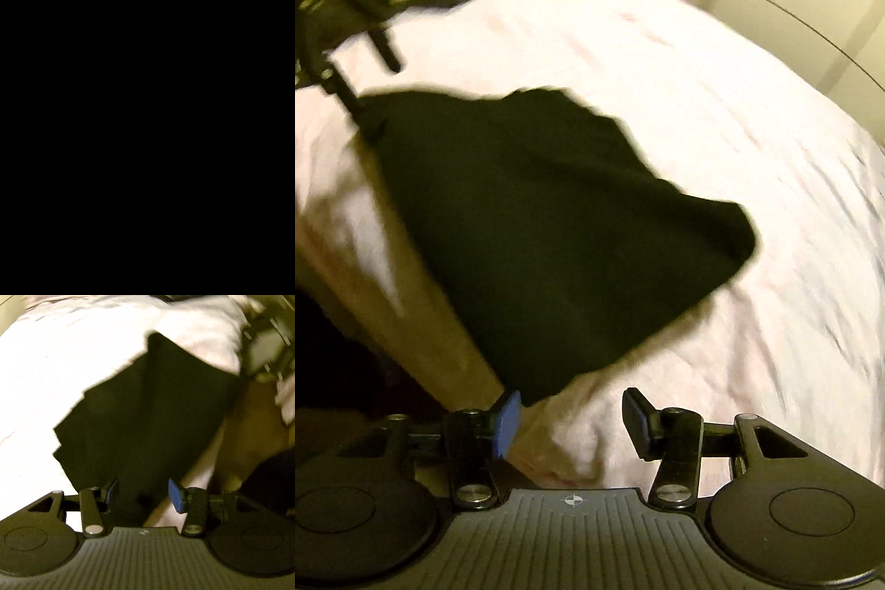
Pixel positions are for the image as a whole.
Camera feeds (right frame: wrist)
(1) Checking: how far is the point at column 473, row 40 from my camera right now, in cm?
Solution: 44 cm.
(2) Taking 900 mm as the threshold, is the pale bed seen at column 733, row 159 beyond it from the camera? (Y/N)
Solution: N.
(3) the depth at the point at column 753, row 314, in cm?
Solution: 30 cm.
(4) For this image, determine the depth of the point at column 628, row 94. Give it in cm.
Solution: 42 cm.
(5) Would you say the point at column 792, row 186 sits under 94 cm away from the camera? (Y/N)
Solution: Y.
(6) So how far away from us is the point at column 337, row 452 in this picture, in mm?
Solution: 58 mm.
